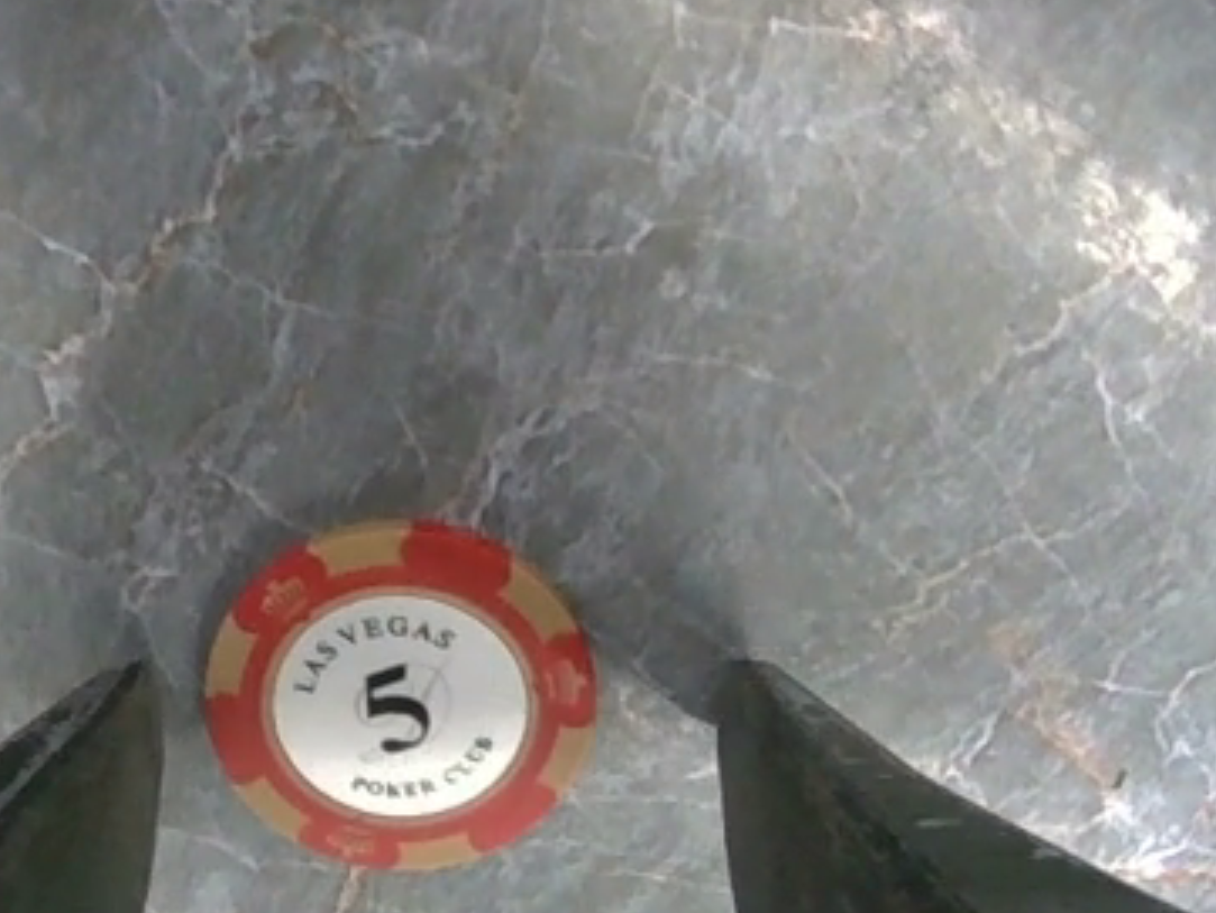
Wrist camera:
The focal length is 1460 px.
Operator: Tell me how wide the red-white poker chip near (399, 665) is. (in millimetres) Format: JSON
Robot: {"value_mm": 39}
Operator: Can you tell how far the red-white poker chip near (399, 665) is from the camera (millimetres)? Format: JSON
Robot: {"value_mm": 148}
